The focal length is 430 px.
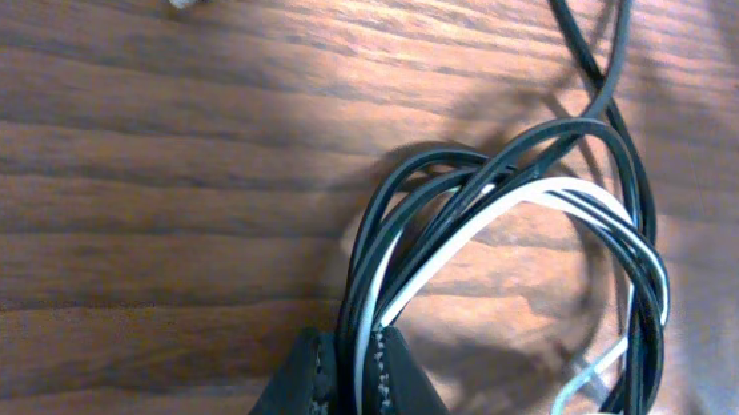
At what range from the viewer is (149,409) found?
83 millimetres

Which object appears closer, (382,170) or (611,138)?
(382,170)

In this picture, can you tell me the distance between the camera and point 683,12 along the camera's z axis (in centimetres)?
18.3

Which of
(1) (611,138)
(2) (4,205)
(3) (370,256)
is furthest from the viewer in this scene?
(1) (611,138)

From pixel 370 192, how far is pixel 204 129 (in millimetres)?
42

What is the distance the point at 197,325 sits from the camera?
88mm

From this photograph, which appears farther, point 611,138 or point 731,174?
point 731,174

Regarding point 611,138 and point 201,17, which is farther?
point 611,138

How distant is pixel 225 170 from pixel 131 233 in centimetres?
2.2

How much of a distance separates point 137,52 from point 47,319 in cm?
5.3

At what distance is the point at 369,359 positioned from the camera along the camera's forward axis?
8.9 centimetres

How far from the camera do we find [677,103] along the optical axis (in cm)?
17.9

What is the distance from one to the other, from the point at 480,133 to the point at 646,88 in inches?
3.49

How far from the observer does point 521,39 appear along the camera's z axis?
0.136 m

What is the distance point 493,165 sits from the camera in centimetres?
11.0

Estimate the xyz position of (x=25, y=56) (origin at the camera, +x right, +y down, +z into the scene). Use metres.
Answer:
(-0.062, -0.027, 0.074)

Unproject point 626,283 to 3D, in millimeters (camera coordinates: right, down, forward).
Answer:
(93, 28, 160)

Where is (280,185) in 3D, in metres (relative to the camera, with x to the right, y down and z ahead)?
(-0.020, -0.005, 0.097)

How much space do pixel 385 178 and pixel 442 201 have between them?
1.8cm

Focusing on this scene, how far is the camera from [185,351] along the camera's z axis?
8.7 centimetres

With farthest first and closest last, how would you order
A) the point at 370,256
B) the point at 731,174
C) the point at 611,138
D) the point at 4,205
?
the point at 731,174
the point at 611,138
the point at 370,256
the point at 4,205

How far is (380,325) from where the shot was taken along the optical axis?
9.5 centimetres

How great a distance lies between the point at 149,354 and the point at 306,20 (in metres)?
0.080
